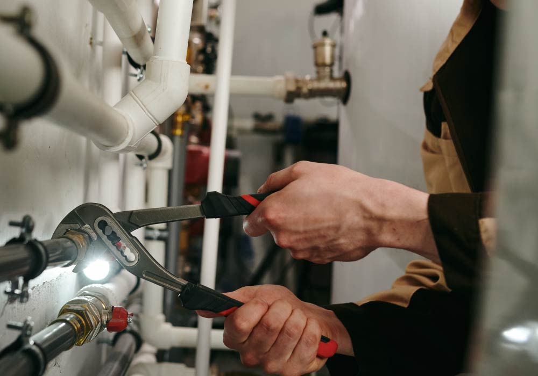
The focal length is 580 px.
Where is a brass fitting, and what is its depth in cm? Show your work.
Pixel: (321, 77)
Opposite edges: (291, 102), (335, 43)
Span in the image = sqrt((335 - 291)^2 + (102 - 43)^2) = 74 px
Physical span: about 12.7 cm
Distance = focal length * physical span / span in the image = 580 * 12.7 / 74 = 99.5 cm
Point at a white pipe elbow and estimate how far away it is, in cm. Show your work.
Pixel: (153, 99)
Opposite edges: (115, 151), (181, 60)
Span in the image = sqrt((181 - 115)^2 + (151 - 60)^2) = 112 px
Physical span: about 10.1 cm
Distance = focal length * physical span / span in the image = 580 * 10.1 / 112 = 52.3 cm
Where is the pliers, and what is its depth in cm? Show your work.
Pixel: (147, 265)
Opposite edges: (74, 209), (337, 344)
Span in the image = sqrt((337 - 74)^2 + (344 - 209)^2) = 296 px
Physical span: about 26.2 cm
Distance = focal length * physical span / span in the image = 580 * 26.2 / 296 = 51.3 cm
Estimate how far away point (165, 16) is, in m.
0.517
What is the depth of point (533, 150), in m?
0.315
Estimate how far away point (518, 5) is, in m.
0.318
